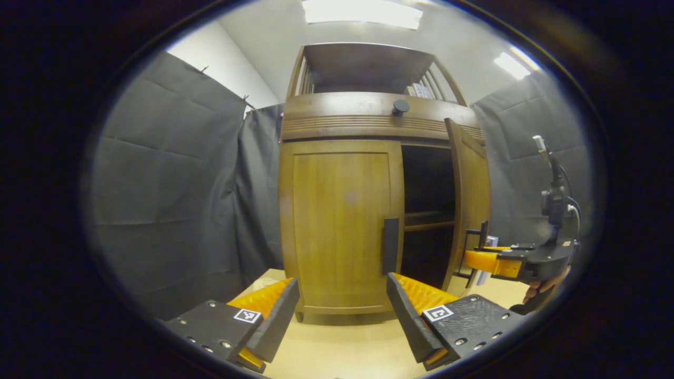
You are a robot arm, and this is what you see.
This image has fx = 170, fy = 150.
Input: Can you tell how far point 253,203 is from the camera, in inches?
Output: 41.3 inches
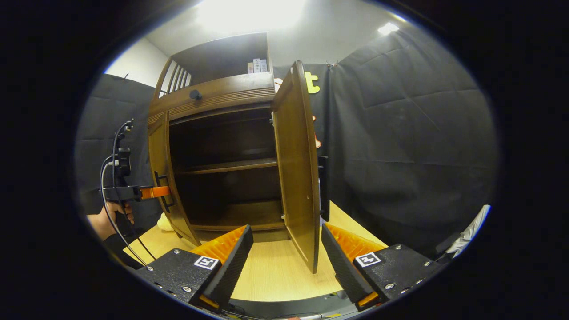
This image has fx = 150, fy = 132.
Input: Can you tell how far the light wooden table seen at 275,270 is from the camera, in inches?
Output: 11.1 inches
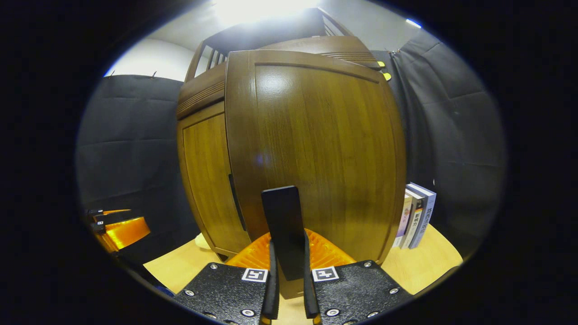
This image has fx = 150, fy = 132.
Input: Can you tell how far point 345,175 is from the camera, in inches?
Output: 4.8 inches
